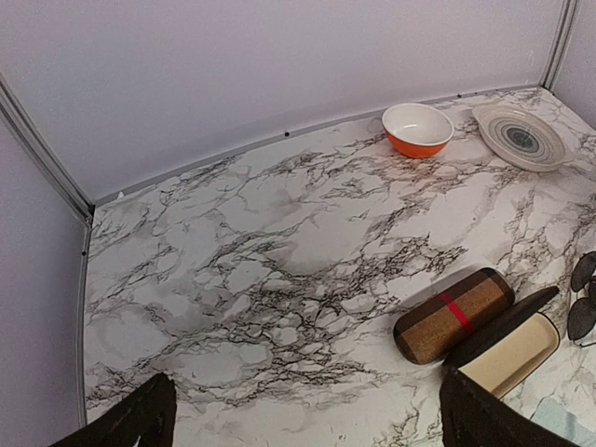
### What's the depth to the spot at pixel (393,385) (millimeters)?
298 mm, roughly.

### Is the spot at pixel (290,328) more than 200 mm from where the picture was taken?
Yes.

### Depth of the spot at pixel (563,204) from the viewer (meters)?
Its depth is about 0.401 m.

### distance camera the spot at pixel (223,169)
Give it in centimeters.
It's roughly 52.5 cm from the lens.

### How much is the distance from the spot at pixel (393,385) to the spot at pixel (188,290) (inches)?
Estimated: 11.0 in.

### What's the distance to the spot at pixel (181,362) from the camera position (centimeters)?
The spot at pixel (181,362) sits about 33.5 cm away.

